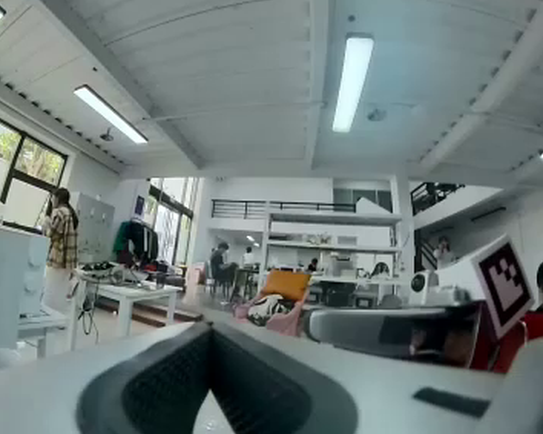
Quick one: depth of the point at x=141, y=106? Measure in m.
2.19

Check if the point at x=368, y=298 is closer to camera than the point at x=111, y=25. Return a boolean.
False

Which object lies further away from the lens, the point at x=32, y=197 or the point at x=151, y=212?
point at x=151, y=212

